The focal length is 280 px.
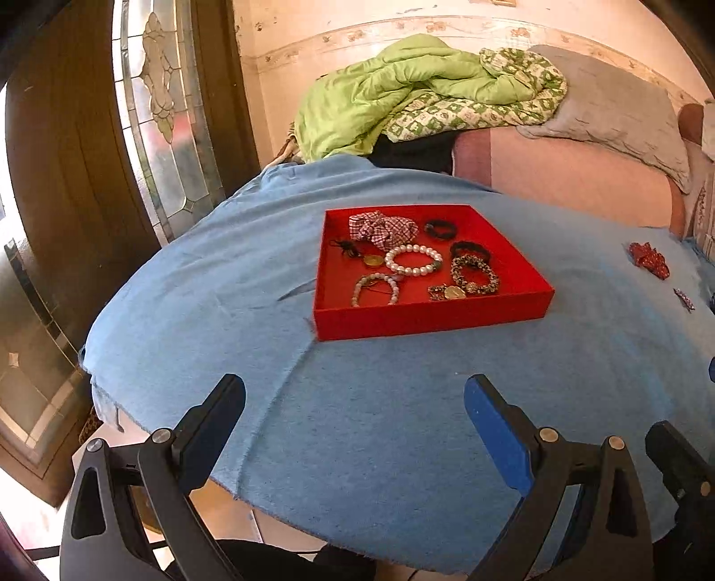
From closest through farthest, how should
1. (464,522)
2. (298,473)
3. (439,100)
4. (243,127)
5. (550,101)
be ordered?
(464,522), (298,473), (550,101), (439,100), (243,127)

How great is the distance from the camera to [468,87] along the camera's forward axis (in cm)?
51.8

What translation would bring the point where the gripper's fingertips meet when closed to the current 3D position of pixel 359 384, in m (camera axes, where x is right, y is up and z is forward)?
(0.003, -0.031, 0.074)

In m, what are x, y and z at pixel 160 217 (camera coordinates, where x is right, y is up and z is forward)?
(-0.672, 0.281, 0.744)

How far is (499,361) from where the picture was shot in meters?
0.205

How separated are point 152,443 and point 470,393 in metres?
0.118

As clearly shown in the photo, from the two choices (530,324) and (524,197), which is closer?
(530,324)

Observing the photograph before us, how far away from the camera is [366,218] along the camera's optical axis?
1.206 ft

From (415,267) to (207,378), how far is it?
257mm

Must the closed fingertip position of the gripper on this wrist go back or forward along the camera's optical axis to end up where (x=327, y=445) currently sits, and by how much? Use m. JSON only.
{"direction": "forward", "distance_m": 0.039}

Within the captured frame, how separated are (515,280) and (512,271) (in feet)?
0.044

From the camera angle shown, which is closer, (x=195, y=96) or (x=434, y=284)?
(x=434, y=284)

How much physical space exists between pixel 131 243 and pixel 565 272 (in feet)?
3.505

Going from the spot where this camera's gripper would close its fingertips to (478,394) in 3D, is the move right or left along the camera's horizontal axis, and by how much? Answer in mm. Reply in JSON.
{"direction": "right", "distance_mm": 48}

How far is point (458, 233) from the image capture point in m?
0.393

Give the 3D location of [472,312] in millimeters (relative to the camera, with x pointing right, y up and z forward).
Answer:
(104, -12, 230)

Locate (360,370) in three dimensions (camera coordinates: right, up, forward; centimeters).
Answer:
(0.4, -5.7, 21.4)

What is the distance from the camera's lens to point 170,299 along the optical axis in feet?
1.022

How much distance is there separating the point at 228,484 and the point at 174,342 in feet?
0.569

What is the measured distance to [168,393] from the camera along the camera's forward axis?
20.7cm

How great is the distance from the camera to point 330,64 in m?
0.779

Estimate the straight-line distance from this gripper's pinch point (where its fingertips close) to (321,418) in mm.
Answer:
79

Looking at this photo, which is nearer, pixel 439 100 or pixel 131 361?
pixel 131 361

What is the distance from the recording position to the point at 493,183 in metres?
0.600

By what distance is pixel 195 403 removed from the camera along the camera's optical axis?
0.200 meters

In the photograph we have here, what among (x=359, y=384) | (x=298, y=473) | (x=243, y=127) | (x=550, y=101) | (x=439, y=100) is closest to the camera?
(x=298, y=473)

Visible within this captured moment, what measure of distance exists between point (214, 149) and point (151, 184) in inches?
12.31
